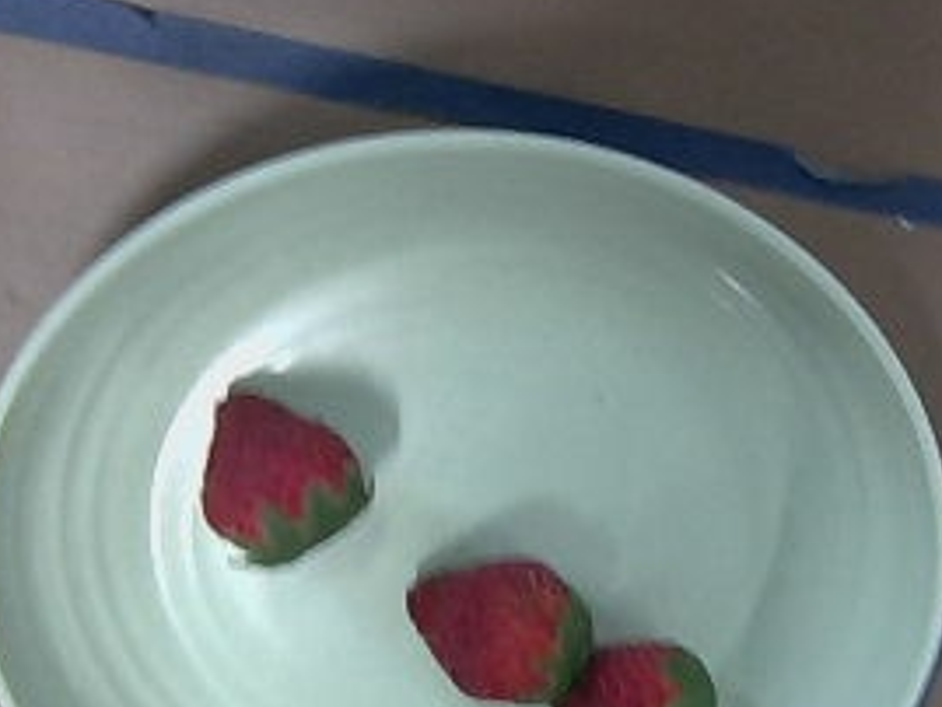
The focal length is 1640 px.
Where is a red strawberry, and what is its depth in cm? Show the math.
Pixel: (506, 631)
Edge pixels: (421, 631), (590, 631)
Span in pixels = 590 - 421 = 169 px
Actual span ≈ 3.5 cm
Depth = focal length · actual span / span in pixels = 1640 · 3.5 / 169 = 34.0 cm
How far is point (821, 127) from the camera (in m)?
0.318
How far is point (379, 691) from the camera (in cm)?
36.5
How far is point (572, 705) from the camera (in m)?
0.352
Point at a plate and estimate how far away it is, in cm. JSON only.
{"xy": [583, 369], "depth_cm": 33.3}
